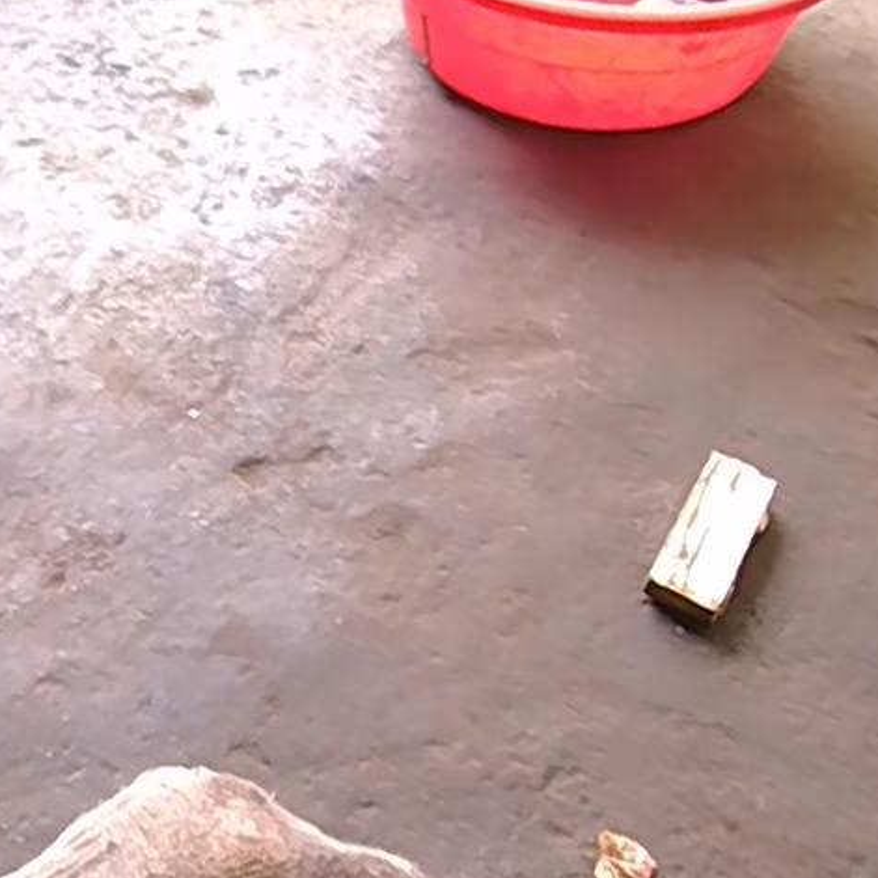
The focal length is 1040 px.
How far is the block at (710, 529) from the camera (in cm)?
88.2
